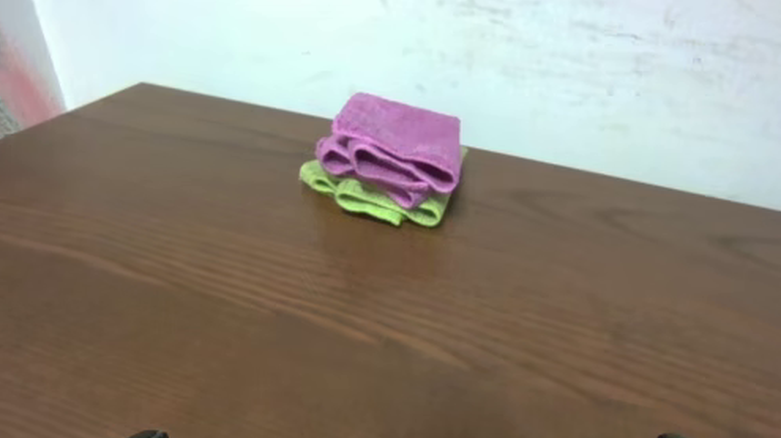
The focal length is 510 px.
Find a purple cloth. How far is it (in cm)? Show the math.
Position in the image: (393, 147)
Endpoints: (331, 136), (459, 170)
Apparent size = √((459 - 331)² + (170 - 136)²) = 132 px
Real size ≈ 10.8 cm
Depth = focal length · real size / apparent size = 510 · 10.8 / 132 = 41.7 cm
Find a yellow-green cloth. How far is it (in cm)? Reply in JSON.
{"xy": [358, 197], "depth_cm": 44.1}
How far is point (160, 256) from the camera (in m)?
0.391
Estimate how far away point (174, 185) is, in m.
0.478
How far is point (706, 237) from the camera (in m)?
0.494
